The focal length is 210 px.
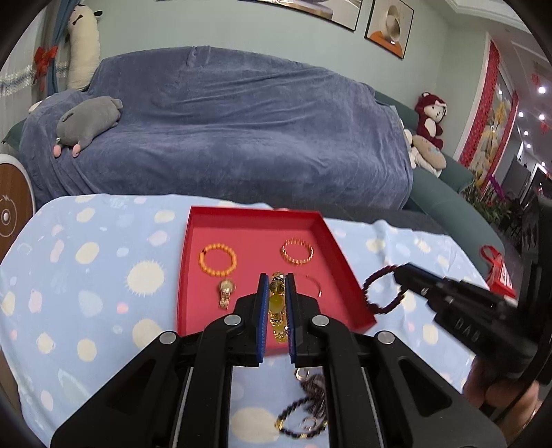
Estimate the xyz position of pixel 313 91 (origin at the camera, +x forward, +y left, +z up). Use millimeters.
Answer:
(1183, -245, 866)

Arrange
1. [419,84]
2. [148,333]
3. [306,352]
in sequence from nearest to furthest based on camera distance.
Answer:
[306,352], [148,333], [419,84]

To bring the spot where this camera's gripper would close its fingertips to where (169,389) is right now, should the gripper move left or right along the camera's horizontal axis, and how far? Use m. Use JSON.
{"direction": "left", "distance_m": 0.029}

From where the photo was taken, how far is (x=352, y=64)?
1.324 m

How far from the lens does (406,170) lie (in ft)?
3.860

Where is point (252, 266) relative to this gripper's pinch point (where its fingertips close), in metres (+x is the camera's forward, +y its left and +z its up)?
(0.202, 0.038, -0.032)

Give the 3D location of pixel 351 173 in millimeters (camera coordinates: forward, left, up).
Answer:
(1002, -375, 256)

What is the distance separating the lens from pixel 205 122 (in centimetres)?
100.6

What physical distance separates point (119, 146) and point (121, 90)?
1.978 ft

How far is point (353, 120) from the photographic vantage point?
1.241m

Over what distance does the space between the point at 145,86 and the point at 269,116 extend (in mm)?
817

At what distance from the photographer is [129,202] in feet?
1.243

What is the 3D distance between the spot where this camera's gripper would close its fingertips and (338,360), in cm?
8.1

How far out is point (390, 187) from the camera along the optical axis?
1.103 m

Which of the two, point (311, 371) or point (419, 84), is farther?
point (419, 84)

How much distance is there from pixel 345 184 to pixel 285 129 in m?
0.457

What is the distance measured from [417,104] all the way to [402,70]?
1.429 ft

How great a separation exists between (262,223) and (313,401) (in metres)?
0.306

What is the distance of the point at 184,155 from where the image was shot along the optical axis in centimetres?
75.6

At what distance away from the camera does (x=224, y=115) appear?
1026mm

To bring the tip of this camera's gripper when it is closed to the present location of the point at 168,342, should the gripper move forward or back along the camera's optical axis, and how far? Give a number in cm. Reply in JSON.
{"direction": "back", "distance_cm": 7.6}

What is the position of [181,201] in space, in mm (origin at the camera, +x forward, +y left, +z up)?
(422, 203, 48)

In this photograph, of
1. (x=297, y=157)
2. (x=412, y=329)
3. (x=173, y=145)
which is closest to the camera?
(x=412, y=329)

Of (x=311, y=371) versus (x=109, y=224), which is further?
(x=109, y=224)

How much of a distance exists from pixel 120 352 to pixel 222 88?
124.4cm

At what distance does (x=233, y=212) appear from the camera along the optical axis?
0.365 metres
